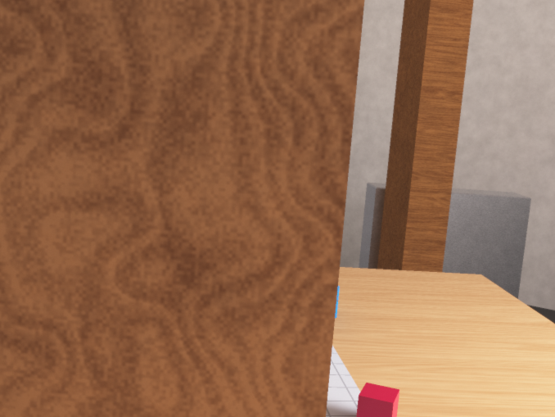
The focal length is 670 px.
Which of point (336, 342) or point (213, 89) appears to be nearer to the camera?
point (213, 89)

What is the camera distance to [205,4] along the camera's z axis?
0.741 feet

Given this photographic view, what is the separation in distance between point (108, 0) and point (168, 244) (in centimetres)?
8.7

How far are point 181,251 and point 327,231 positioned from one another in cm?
5.3

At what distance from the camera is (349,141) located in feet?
0.755

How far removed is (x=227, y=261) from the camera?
239 mm

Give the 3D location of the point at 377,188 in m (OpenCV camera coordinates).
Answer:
(0.369, -0.075, 2.446)

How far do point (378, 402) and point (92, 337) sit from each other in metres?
0.305

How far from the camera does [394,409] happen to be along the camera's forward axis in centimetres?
50.5

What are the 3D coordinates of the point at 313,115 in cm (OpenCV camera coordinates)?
(1.3, -3.2, 23.0)

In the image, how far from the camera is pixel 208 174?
0.235 meters

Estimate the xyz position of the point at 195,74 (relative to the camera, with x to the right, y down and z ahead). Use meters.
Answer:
(-0.028, -0.046, 0.230)

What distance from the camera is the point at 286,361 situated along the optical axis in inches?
9.59

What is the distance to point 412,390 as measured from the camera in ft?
1.922

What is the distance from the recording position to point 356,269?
3.320 ft

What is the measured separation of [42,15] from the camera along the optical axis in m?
0.229

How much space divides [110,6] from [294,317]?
12.6 cm

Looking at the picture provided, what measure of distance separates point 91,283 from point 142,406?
50mm
